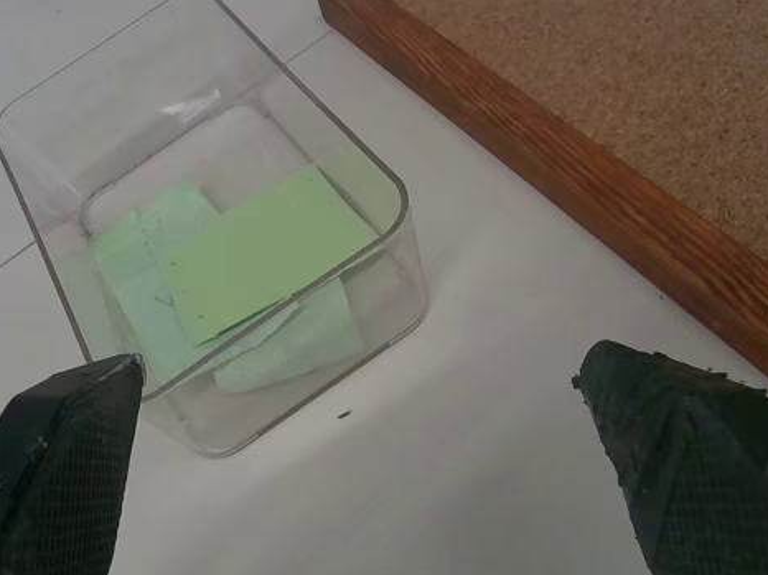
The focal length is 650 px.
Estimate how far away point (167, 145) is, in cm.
28.8
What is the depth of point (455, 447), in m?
0.187
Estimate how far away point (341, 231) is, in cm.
23.1
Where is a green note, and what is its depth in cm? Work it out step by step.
Pixel: (271, 246)
Endpoints: (173, 300), (346, 204)
Size in the image = √((346 − 173)² + (300 − 204)²) = 198 px
Real size ≈ 7.2 cm
Distance from the camera = focal length × real size ÷ size in the image = 650 × 7.2 ÷ 198 = 23.6 cm
